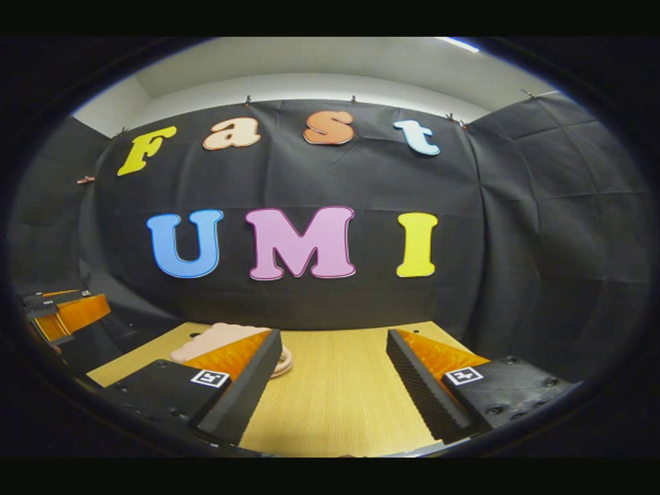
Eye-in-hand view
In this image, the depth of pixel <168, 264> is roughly 604 millimeters.
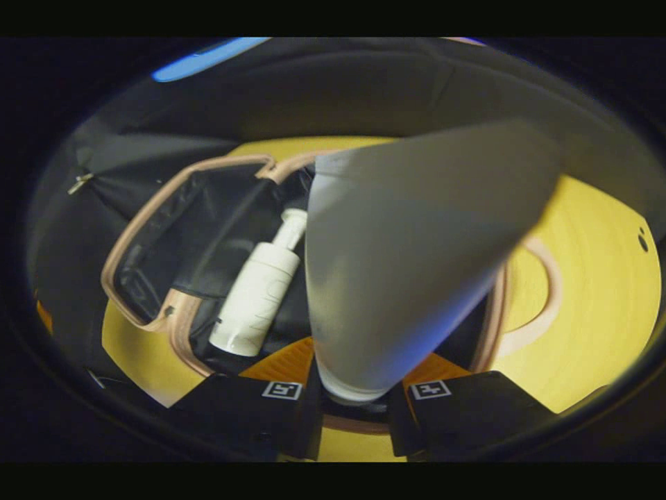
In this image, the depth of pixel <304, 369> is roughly 87 millimeters.
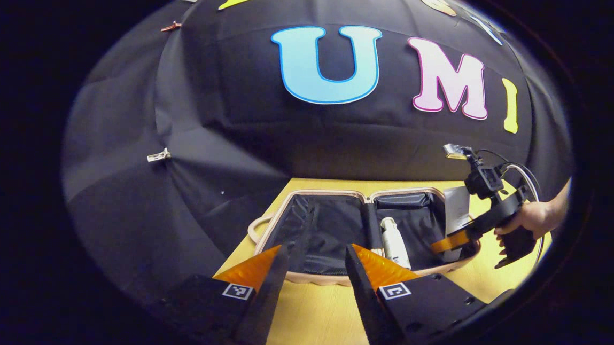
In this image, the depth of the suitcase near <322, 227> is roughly 382 millimeters.
